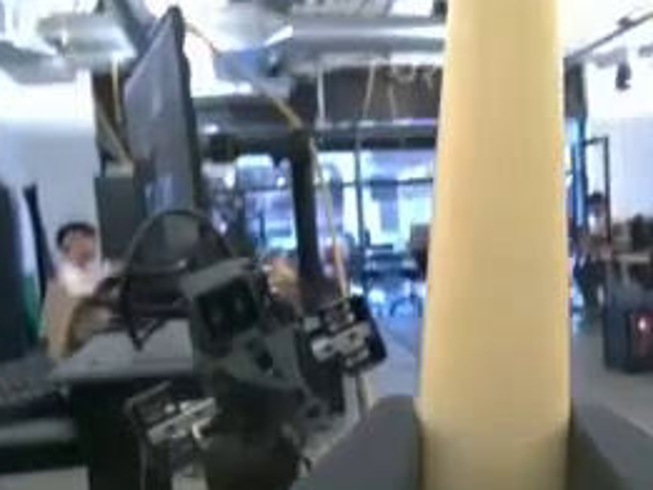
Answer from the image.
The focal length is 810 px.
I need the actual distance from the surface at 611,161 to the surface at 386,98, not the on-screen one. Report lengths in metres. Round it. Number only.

1.5

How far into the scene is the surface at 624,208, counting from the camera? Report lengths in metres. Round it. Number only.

5.0

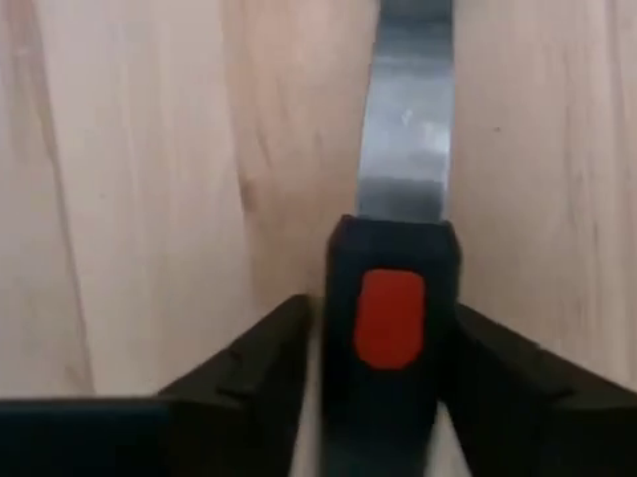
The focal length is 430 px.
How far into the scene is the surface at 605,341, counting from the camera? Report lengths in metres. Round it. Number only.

0.1

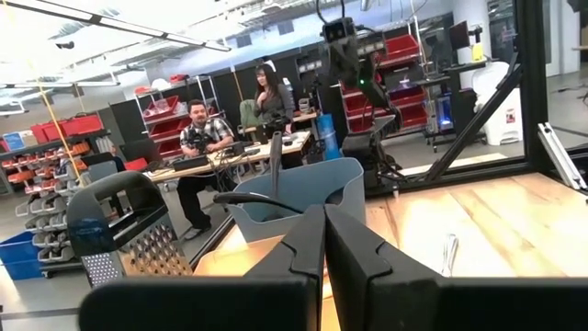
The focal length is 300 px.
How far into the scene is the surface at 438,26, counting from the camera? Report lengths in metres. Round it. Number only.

3.8

